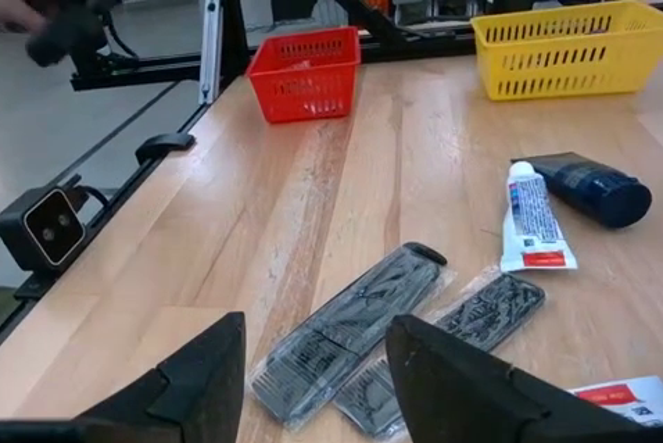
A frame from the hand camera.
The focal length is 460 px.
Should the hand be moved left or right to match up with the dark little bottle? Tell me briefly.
Right, judging by the image.
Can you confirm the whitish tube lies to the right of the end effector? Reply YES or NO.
YES.
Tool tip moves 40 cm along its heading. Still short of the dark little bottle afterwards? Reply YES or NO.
NO.
